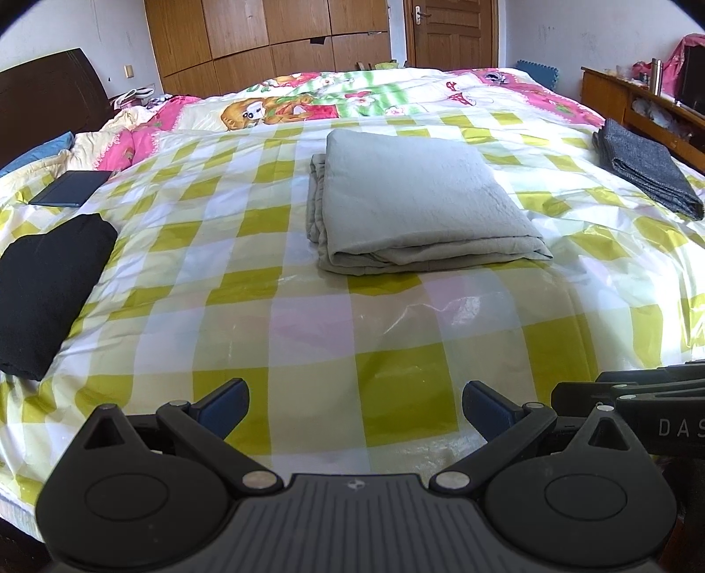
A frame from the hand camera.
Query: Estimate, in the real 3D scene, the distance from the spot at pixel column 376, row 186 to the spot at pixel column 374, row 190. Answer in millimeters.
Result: 9 mm
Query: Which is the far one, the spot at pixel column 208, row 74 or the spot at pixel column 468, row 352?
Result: the spot at pixel column 208, row 74
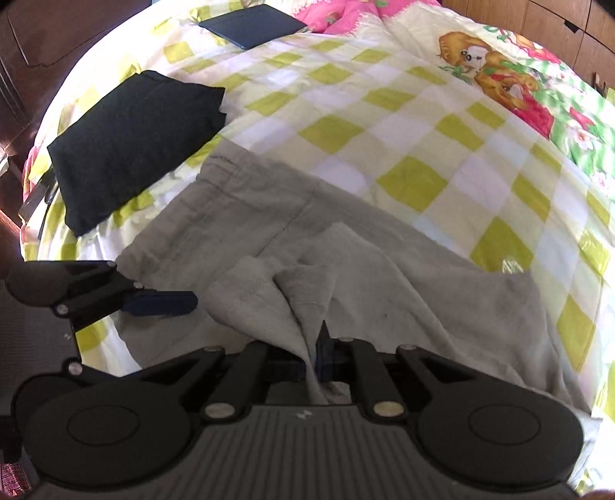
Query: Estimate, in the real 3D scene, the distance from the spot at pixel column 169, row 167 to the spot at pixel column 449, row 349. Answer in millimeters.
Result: 339 mm
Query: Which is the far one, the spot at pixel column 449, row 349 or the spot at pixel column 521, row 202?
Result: the spot at pixel column 521, row 202
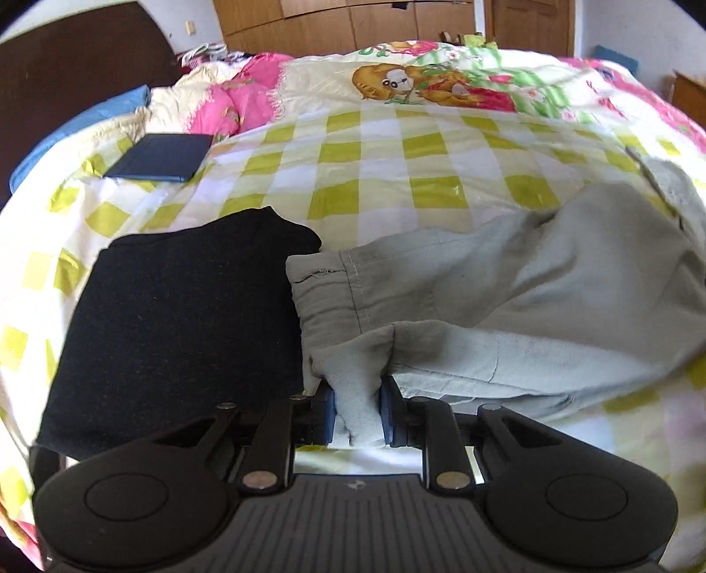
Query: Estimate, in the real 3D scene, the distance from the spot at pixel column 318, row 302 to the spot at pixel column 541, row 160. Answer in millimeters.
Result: 344 mm
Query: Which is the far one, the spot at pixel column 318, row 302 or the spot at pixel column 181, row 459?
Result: the spot at pixel column 318, row 302
